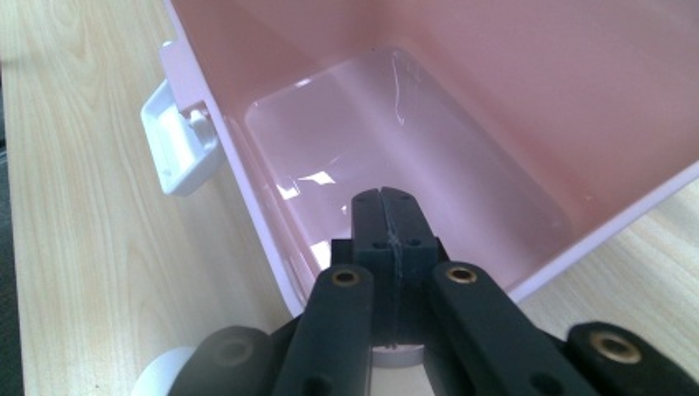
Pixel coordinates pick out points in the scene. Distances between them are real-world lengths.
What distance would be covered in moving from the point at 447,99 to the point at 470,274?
0.690 feet

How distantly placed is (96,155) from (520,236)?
0.30 metres

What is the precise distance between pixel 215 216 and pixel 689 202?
292 mm

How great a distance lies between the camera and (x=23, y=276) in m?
0.23

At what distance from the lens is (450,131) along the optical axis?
246mm

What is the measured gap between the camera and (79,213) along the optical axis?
0.24m

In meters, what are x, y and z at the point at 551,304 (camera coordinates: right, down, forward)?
(0.110, 0.058, 0.193)

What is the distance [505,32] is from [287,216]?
0.17 metres

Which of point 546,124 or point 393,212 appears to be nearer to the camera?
point 393,212

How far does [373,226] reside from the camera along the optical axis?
0.294 ft

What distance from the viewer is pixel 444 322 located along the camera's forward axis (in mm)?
65

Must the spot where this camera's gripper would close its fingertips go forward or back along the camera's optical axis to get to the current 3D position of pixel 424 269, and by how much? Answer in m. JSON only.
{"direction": "back", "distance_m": 0.033}

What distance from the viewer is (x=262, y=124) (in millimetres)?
262

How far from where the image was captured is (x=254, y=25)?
0.753 feet

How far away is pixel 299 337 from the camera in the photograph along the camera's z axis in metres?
0.06

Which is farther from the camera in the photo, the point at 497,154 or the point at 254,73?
the point at 254,73

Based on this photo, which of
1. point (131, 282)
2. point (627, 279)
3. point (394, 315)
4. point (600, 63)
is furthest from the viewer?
point (131, 282)

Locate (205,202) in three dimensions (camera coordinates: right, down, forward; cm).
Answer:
(-9.6, 0.3, 24.0)

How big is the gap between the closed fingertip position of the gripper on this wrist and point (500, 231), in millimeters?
128

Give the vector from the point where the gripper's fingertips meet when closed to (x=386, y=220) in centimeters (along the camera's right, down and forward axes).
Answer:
(0.1, -0.1, -2.0)

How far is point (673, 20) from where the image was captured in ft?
0.44

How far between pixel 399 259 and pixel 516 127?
187 mm

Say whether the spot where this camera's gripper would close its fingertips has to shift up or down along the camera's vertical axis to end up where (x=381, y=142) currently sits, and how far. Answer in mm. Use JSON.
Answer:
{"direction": "up", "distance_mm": 44}

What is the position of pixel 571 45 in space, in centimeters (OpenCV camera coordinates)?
(10.9, -7.4, 17.4)

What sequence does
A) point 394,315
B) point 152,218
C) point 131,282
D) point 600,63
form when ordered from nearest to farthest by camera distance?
1. point 394,315
2. point 600,63
3. point 131,282
4. point 152,218

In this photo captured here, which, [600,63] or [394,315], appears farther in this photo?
[600,63]

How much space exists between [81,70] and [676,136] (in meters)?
0.42
